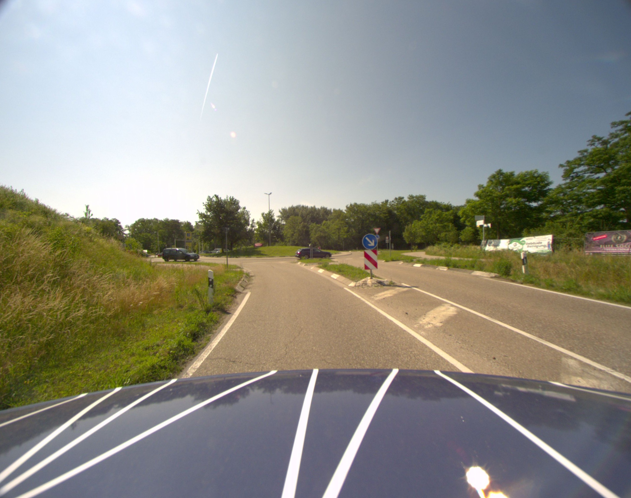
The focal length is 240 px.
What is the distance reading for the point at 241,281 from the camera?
1091cm

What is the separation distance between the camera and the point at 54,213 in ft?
36.3

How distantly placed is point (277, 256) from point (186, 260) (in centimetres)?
1114

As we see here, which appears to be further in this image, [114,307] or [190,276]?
[190,276]

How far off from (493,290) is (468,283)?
4.11 ft

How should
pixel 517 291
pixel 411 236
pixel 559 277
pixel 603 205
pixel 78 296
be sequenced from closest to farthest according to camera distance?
pixel 78 296, pixel 517 291, pixel 559 277, pixel 603 205, pixel 411 236

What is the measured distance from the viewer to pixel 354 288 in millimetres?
8873

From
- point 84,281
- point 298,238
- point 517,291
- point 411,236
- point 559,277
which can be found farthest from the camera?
point 298,238

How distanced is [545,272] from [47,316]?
16.0 meters

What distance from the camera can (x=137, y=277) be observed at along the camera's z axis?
398 inches

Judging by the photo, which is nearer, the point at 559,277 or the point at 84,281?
the point at 84,281

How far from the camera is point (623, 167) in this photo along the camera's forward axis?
31.1 meters

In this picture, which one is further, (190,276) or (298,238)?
(298,238)

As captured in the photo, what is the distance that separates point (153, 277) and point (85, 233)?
4154 mm

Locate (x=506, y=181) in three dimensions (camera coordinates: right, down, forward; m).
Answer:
(18.66, -6.55, 23.14)

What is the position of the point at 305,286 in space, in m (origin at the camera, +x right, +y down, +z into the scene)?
(-0.46, 1.61, 10.23)

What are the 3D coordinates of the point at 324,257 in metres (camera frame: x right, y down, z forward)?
(1.18, 1.03, 30.40)

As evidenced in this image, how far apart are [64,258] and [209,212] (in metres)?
32.9

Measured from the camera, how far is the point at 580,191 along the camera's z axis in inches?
1358

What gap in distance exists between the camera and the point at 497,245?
23.2 meters

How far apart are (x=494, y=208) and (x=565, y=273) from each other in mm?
16156

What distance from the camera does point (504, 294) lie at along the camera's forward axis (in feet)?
23.3

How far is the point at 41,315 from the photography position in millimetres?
3624
